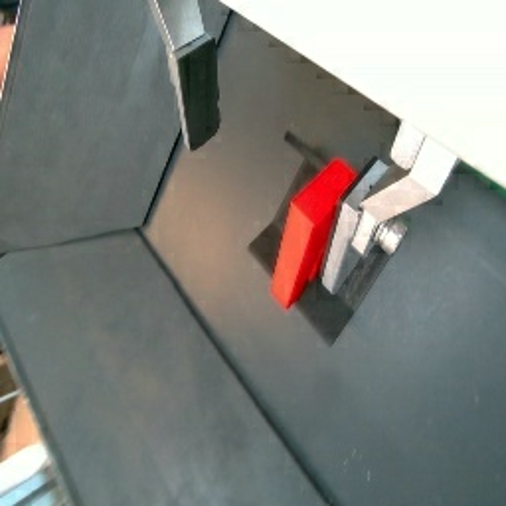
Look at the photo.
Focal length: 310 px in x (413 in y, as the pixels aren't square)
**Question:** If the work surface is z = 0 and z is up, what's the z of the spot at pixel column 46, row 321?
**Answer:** ~0.113 meters

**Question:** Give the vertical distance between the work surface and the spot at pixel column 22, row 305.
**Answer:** ~0.124 meters

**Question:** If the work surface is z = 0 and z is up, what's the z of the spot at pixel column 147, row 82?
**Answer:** ~0.048 meters

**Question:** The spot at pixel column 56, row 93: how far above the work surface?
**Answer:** ~0.110 meters

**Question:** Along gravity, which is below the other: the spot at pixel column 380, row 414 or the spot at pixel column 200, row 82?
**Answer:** the spot at pixel column 380, row 414

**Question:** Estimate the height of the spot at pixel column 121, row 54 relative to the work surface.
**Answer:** ~0.073 meters

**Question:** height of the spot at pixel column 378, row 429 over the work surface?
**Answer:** ~0.000 meters

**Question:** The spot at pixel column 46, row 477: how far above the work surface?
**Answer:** ~0.141 meters

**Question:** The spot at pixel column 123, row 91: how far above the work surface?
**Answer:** ~0.063 meters

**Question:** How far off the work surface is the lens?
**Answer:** ~0.341 meters

